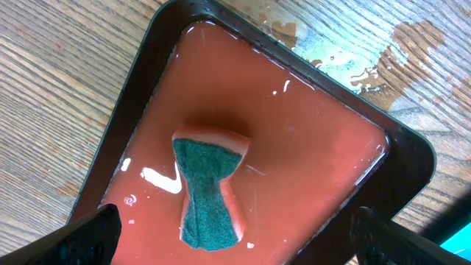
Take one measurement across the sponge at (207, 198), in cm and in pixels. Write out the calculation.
Actual size: about 9.5 cm
Opposite edges: (205, 249), (211, 127)
Size in pixels = sqrt((211 - 205)^2 + (249 - 127)^2) = 122 px
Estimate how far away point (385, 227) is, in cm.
7.5
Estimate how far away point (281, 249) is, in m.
0.22
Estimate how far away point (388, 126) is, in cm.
17.7
